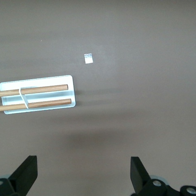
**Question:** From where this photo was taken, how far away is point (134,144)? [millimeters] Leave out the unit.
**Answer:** 557

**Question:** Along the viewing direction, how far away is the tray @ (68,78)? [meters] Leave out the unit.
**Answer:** 0.522

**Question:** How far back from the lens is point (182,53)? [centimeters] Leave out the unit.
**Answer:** 53.6

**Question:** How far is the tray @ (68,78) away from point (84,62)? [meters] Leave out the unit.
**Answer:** 0.075

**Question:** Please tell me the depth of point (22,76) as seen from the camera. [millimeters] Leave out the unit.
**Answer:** 517

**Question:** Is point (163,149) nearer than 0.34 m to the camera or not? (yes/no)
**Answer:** No

